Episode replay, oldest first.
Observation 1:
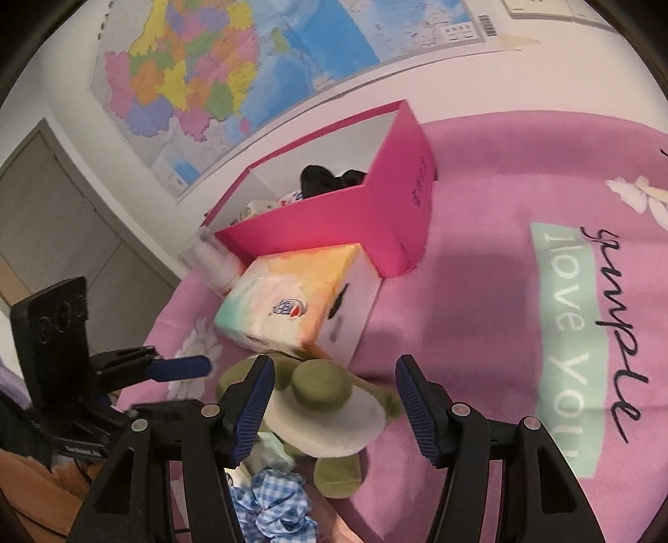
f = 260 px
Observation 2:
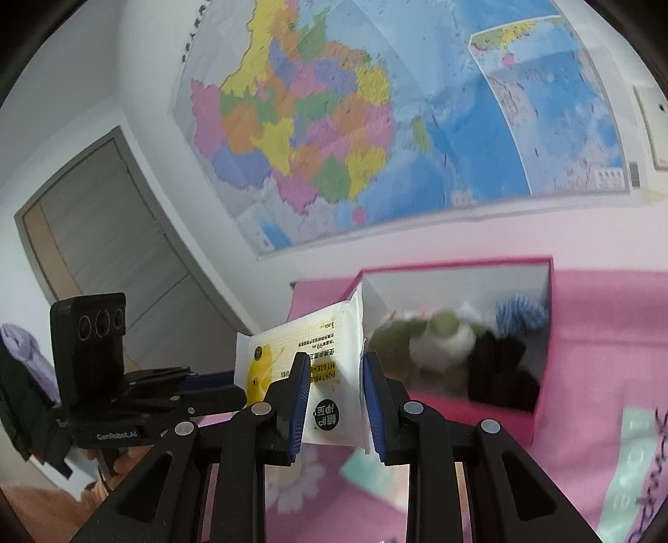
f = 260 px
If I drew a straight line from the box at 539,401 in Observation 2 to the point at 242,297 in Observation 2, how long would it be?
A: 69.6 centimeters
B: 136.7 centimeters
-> B
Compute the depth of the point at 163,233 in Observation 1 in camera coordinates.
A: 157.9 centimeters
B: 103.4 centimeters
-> B
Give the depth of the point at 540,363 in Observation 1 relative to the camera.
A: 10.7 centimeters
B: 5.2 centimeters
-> A
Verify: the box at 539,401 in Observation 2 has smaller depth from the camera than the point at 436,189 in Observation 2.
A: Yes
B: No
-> A
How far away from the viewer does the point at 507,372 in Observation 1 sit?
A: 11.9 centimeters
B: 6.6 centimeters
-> A
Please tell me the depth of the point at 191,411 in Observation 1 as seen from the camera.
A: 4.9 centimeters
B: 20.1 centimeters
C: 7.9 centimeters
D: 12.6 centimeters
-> D
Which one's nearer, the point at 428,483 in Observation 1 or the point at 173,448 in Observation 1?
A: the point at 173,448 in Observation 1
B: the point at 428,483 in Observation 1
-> A
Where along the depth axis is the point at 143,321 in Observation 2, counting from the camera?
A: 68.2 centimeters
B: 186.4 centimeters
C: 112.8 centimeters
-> C
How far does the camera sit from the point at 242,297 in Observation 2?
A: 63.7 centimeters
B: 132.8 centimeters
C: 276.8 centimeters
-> B
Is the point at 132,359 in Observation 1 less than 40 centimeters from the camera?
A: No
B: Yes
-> B
